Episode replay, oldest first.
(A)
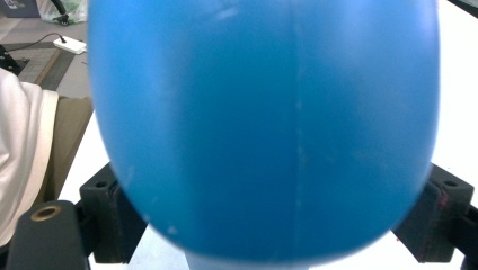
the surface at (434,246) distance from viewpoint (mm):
71
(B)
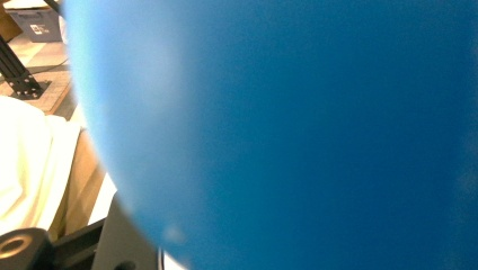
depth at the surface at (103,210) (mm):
212
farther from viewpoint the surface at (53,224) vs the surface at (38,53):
surface at (38,53)
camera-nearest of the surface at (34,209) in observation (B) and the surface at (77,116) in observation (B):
surface at (34,209) in observation (B)
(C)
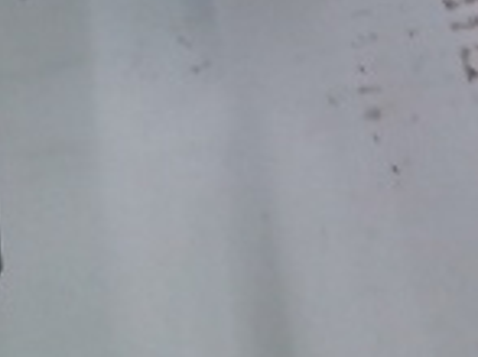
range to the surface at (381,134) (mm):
261
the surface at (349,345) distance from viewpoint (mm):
236
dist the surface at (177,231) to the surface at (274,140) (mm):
49
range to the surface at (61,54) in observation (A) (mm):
1404
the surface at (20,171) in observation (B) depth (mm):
272
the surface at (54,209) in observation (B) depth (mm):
290
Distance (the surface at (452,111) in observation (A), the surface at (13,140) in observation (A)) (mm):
474
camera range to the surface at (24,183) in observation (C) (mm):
255
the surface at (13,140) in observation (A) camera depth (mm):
276
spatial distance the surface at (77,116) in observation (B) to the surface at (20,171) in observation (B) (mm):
1097
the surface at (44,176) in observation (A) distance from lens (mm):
288
